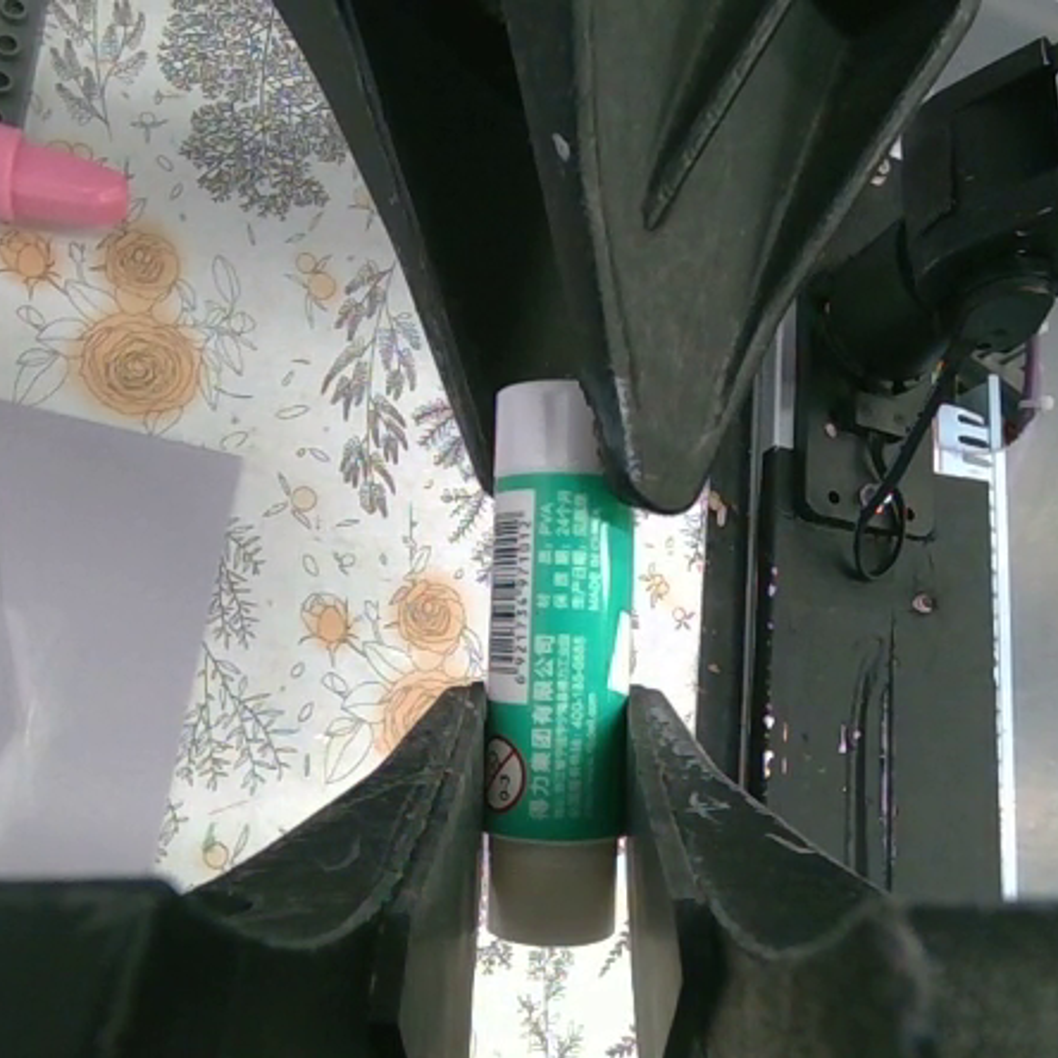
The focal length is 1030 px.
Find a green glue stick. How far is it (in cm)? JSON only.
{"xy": [561, 518], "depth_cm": 13.3}
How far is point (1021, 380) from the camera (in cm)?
52.0
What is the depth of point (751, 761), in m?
0.43
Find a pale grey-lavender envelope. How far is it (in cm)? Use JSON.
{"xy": [5, 685], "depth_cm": 33.9}
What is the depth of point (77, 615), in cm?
35.1
